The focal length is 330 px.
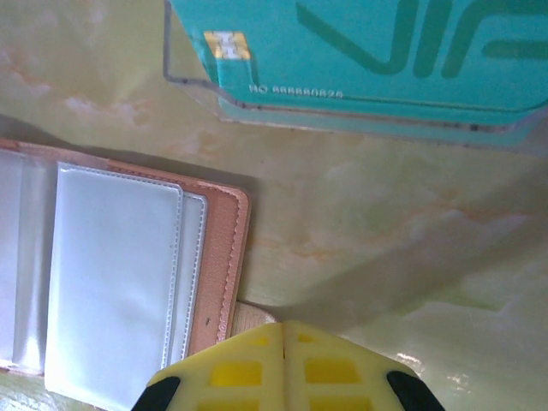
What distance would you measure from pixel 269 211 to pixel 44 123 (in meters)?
0.106

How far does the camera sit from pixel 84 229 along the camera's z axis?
128 millimetres

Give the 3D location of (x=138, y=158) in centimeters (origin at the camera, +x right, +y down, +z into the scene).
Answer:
(-5.3, -1.8, 12.8)

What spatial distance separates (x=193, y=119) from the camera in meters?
0.119

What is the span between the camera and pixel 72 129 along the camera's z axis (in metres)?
0.135

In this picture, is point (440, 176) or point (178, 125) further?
point (178, 125)

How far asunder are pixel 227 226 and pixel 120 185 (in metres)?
0.044

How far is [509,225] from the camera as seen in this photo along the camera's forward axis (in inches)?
3.69

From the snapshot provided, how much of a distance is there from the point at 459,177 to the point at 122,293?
0.402 ft

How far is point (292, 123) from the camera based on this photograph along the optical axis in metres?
0.109

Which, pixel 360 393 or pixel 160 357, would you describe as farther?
pixel 160 357

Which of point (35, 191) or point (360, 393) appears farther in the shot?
point (35, 191)

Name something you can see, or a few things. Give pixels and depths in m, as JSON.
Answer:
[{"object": "teal card", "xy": [368, 51], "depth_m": 0.074}]

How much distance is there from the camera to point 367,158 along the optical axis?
0.103 m

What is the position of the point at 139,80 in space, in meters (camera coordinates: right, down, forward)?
(-0.051, -0.047, 0.124)

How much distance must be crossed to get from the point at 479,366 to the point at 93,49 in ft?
0.572

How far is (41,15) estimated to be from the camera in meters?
0.134

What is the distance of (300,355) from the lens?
0.232ft
